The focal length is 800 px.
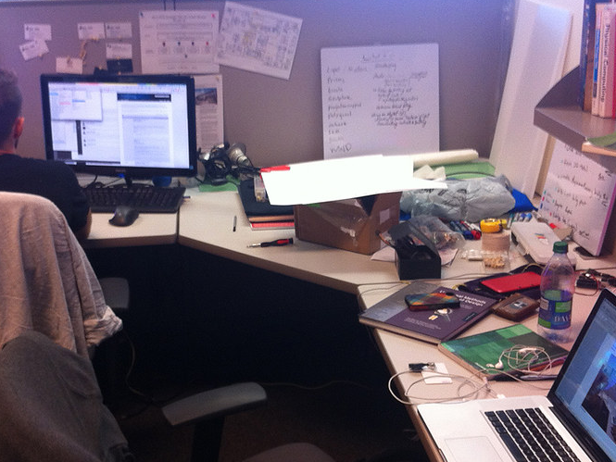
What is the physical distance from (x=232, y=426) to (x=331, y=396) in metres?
0.38

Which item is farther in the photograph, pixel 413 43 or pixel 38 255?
pixel 413 43

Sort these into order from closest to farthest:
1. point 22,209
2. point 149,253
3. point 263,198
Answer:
point 22,209 < point 263,198 < point 149,253

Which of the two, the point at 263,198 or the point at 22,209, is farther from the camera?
the point at 263,198

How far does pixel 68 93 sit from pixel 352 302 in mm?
1350

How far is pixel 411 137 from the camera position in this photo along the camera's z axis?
2.76 m

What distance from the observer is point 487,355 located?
1536mm

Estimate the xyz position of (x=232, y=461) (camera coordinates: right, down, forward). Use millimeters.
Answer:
(-226, 684, 2372)

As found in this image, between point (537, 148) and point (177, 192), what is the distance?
3.63 ft

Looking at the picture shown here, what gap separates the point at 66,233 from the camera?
5.49 ft

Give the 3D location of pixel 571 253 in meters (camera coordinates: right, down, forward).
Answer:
(0.64, 0.05, 1.97)

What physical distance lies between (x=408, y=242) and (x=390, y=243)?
0.10 meters

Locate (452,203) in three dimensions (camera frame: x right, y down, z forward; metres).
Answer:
(0.41, -0.08, 2.27)

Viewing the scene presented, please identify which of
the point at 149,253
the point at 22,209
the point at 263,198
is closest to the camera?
the point at 22,209

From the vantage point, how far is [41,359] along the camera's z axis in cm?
111

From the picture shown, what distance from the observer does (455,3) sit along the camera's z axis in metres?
2.71

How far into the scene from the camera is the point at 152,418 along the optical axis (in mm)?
2639

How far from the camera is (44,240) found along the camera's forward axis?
5.35 ft

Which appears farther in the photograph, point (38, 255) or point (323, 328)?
point (323, 328)

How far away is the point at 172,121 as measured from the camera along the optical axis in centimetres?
250

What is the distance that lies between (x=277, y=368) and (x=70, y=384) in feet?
5.90

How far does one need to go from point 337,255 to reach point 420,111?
89 cm

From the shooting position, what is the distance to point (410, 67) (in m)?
2.72
